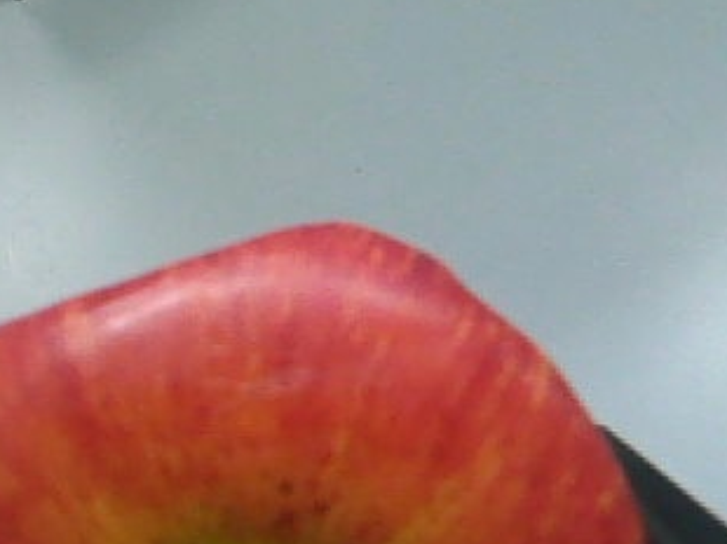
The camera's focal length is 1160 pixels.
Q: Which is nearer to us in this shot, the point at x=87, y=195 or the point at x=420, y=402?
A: the point at x=420, y=402
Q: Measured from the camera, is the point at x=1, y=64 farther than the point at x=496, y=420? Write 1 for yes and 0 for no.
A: 1
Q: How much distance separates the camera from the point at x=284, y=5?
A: approx. 1.57m
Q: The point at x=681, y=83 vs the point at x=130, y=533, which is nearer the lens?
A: the point at x=130, y=533
